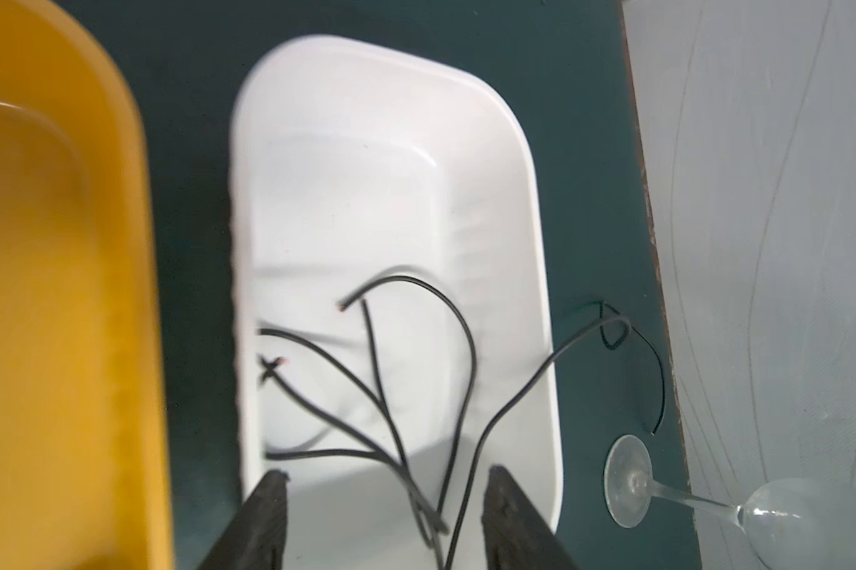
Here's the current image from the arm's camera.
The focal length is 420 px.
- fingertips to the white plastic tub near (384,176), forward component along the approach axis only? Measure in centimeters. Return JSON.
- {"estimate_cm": 19.1}
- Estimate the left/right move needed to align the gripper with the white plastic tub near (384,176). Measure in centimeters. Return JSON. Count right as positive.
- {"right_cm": 0.5}
